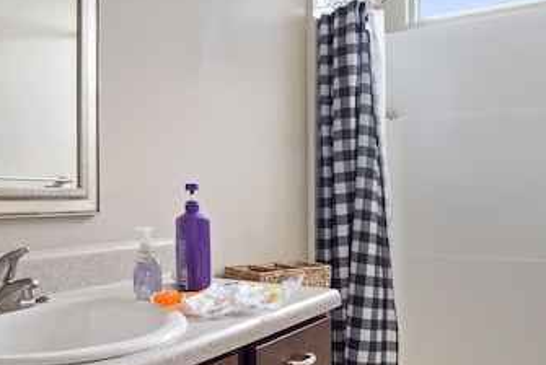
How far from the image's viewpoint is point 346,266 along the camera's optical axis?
7.24 ft

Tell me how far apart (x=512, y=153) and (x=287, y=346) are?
1904 millimetres

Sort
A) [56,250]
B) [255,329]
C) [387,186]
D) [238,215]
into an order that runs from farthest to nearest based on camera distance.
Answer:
[387,186] > [238,215] > [56,250] > [255,329]

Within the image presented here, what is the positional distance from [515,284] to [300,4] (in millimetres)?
1611

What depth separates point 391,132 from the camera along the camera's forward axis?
286 centimetres

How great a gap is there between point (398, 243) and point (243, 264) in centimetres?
121

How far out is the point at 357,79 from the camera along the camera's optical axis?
2217mm

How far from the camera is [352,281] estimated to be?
2159mm

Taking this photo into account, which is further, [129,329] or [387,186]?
[387,186]

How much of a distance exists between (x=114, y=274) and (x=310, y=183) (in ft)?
3.78

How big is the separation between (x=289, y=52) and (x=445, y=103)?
0.96m

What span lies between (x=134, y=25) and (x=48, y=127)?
15.8 inches

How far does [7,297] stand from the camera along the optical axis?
1.00 meters

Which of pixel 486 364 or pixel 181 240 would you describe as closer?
pixel 181 240

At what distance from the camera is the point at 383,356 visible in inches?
83.6

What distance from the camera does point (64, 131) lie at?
130 centimetres

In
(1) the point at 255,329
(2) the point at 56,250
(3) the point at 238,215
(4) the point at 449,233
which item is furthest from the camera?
(4) the point at 449,233

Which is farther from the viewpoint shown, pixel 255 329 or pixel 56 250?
pixel 56 250

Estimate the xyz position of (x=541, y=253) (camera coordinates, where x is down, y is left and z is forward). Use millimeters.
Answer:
(327, -1226, 2538)

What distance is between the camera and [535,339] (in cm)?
253

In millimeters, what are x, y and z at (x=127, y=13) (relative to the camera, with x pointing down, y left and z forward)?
(-450, 390, 1472)

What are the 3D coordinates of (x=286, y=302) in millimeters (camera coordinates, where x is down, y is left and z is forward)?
(262, -28, 1183)

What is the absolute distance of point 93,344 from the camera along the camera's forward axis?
43.3 inches
